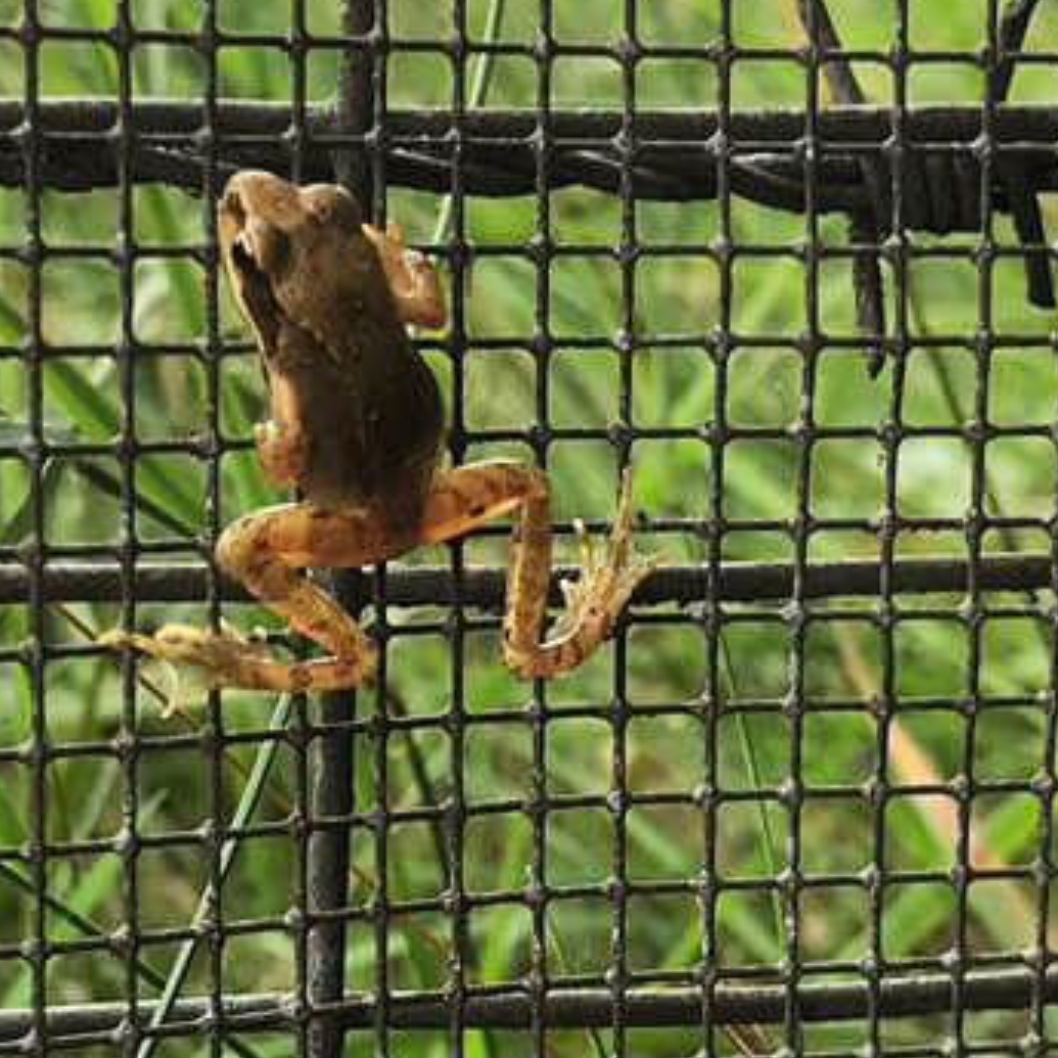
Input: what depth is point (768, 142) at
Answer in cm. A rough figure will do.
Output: 40cm
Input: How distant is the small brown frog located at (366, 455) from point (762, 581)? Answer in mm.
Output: 43mm
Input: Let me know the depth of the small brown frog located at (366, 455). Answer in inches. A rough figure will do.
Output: 16in
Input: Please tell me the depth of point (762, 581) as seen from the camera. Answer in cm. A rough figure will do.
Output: 40cm
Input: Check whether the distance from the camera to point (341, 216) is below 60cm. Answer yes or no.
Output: yes
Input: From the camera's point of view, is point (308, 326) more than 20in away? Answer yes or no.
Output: no
